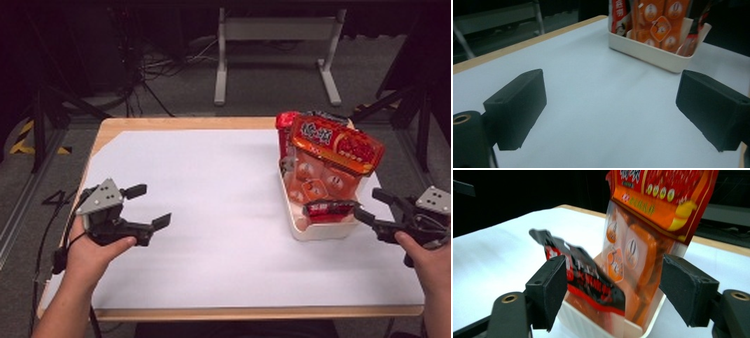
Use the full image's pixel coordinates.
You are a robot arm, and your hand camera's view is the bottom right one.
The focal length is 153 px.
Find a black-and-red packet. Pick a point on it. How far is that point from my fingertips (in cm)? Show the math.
Where the fingertips would meet: at (613, 262), depth ≈ 11.2 cm
Black-and-red packet: at (582, 275), depth ≈ 14.7 cm
Forward = object depth − fingertip depth = 14.7 − 11.2 = 3.5 cm
Right of the fingertips ≈ -2.7 cm
Down from the fingertips ≈ 1.4 cm
Straight-line distance = √(forward² + right² + down²) = √(3.5² + (-2.7)² + 1.4²) = 4.6 cm
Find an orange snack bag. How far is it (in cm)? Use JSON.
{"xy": [649, 215], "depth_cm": 15.7}
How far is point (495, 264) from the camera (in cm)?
38.0
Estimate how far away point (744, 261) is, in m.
0.340
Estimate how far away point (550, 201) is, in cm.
142.0
